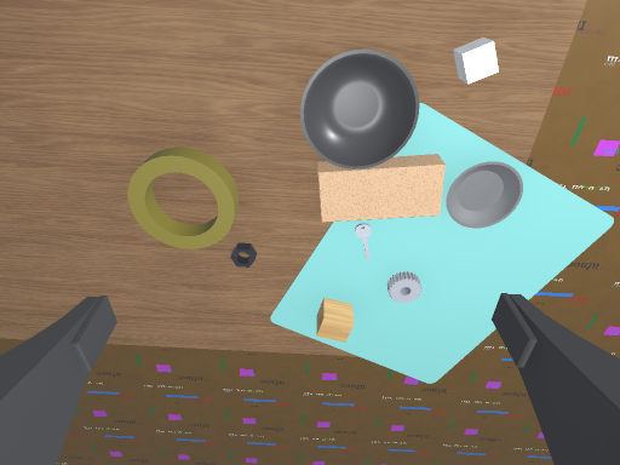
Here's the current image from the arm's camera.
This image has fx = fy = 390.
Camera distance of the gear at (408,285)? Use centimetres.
47.1

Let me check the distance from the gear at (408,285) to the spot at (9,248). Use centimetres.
48.6

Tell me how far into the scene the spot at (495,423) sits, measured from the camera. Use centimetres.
182.5

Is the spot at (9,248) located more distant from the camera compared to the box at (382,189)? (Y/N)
Y.

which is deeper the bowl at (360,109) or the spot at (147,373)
spot at (147,373)

